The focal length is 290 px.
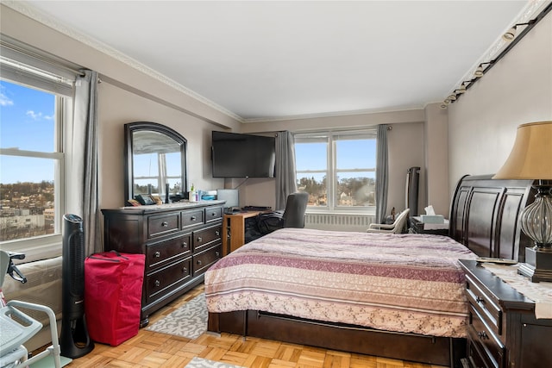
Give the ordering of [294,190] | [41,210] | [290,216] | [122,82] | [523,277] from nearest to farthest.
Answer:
[523,277], [41,210], [122,82], [290,216], [294,190]

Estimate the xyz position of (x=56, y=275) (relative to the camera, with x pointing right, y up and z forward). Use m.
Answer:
(-1.80, -0.75, 2.37)

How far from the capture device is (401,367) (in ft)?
6.57

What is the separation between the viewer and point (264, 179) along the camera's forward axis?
5.80m

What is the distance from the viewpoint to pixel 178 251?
317cm

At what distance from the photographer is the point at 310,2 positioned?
2.04 meters

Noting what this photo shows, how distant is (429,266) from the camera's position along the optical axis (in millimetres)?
2033

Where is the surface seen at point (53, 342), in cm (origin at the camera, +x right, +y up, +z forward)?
(-119, -85, 155)

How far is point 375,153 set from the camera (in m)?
5.23

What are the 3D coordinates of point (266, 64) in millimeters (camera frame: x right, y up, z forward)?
(-96, 1277, 3080)

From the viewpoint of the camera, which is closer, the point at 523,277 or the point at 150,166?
the point at 523,277

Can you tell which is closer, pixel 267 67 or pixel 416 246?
pixel 416 246

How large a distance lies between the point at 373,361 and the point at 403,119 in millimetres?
3945

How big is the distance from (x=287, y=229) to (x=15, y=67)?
2.87 meters

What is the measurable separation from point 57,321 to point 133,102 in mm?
2235

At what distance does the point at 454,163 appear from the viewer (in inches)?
157

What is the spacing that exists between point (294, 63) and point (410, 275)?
7.56ft

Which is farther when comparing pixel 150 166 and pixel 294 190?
pixel 294 190

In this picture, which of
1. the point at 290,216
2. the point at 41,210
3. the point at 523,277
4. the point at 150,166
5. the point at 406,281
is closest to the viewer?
the point at 523,277

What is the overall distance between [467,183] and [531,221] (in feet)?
5.96

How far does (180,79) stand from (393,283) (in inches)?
126

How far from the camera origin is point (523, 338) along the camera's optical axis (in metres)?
1.22

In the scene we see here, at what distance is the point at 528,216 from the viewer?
1.52 metres
